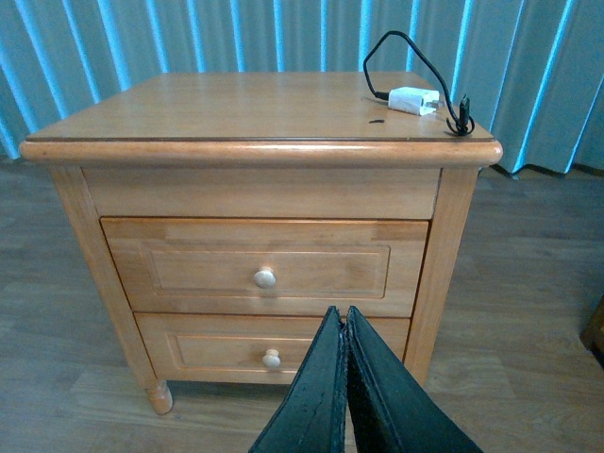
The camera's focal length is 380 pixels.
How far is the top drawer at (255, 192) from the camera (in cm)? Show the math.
True size ≈ 36.7 cm
Edge pixels: (90, 192), (435, 194)
Size in pixels = sqrt((435 - 90)^2 + (194 - 192)^2) = 345 px
Distance from the camera = focal length * true size / size in pixels = 380 * 36.7 / 345 = 40.4 cm
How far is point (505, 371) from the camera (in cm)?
70.7
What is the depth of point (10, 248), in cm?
106.9
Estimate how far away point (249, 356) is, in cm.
54.1
